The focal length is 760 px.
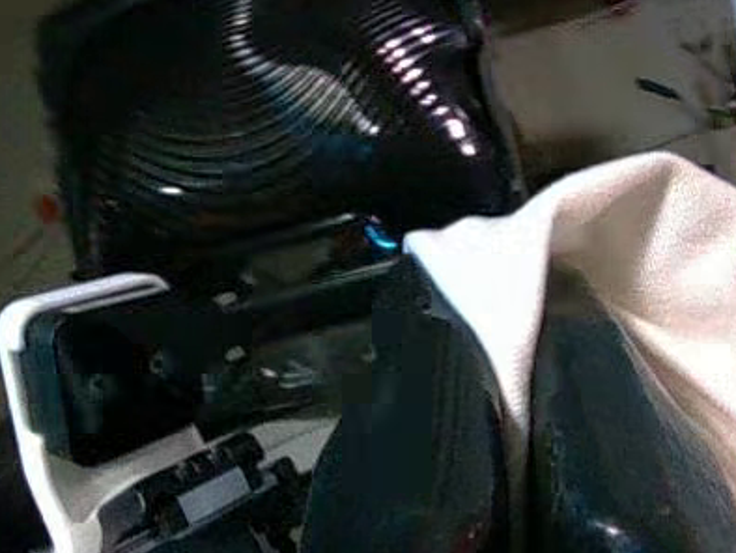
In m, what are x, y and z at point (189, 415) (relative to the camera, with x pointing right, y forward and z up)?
(-0.050, 0.220, -0.039)

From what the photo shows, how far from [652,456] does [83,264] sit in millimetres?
877

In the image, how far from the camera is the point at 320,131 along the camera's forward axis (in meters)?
0.719

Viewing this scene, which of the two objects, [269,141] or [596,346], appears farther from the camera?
[269,141]

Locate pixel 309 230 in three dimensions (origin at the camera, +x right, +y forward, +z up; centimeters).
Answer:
(-6.1, 78.0, 4.8)

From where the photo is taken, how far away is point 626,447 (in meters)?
0.062

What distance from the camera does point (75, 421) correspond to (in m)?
0.194

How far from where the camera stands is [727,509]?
61 mm

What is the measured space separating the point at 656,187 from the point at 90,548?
0.171m

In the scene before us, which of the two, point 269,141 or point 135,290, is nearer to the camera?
point 135,290

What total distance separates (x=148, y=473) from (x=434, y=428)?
6.57 inches

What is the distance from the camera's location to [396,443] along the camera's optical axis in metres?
0.064

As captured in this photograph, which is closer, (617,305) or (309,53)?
(617,305)

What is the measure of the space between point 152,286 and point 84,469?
0.170 ft

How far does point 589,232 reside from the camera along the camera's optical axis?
0.088 meters

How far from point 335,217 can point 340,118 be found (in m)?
0.105

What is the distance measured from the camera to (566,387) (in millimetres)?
68

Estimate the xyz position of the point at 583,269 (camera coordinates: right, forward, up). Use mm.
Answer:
(26, 89, 1)

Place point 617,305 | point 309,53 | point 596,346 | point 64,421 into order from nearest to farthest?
point 596,346
point 617,305
point 64,421
point 309,53

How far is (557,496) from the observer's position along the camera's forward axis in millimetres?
62

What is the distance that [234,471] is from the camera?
0.212 meters

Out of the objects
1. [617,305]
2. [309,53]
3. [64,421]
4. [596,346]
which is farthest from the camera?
[309,53]

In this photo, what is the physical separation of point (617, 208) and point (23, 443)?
0.561ft
